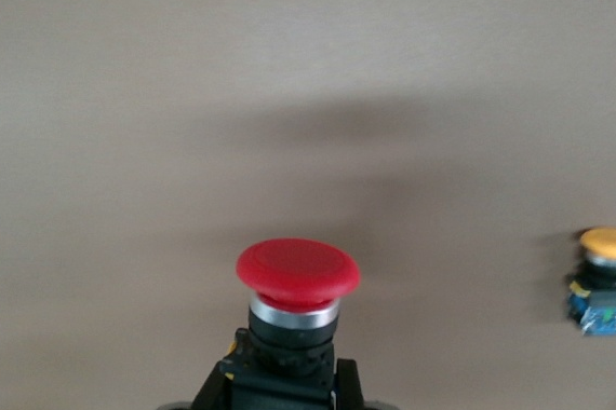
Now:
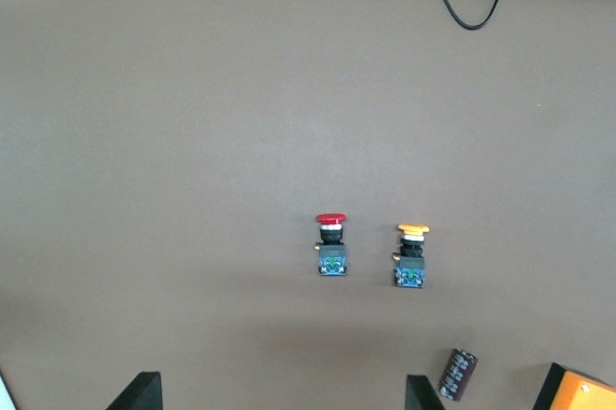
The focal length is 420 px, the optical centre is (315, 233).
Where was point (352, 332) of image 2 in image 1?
[499, 388]
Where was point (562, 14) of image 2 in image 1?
out of view
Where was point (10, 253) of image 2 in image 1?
out of view
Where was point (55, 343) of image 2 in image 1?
out of view
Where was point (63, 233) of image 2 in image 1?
[56, 306]
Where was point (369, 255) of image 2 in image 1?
[523, 283]
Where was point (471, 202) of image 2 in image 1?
out of view
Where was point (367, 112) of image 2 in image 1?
[519, 40]
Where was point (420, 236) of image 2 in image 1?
out of view
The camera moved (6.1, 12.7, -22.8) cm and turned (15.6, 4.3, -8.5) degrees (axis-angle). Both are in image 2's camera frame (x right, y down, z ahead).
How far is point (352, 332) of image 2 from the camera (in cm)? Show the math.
In image 1: (499, 388)
Lens distortion: small
Corrected for the turn = (499, 388) rotated by (-15.6, -4.3, 8.5) degrees = (452, 557)
Disparity in y = 557 - 332 = 225 px
Pixels from centre = 557 - 233 = 324 px
Depth = (focal length * move down - pixels from centre * move ahead) / disparity = (420 * 12.7 - 324 * (-22.8)) / 225 = (5334 - (-7387.2)) / 225 = 12721.2 / 225 = 56.5 cm
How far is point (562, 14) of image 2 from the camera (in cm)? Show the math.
In image 1: out of view, so can't triangulate
Depth ~ 52.8 cm
